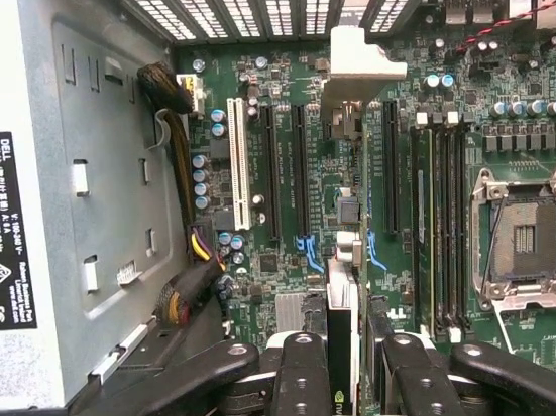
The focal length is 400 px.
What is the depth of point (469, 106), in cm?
27.3
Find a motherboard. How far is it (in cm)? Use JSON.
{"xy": [284, 281], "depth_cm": 27.9}
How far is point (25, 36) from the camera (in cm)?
12.5
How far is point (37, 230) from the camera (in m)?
0.13
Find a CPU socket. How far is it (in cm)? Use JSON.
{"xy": [525, 240], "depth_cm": 28.2}
